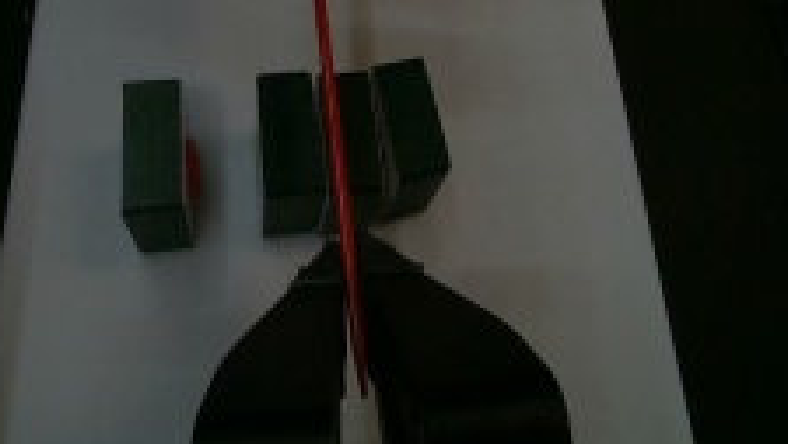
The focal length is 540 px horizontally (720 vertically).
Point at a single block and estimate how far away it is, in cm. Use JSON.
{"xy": [152, 159], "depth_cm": 17.1}
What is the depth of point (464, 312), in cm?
9.4
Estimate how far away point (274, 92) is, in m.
0.18
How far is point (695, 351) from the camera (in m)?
0.21
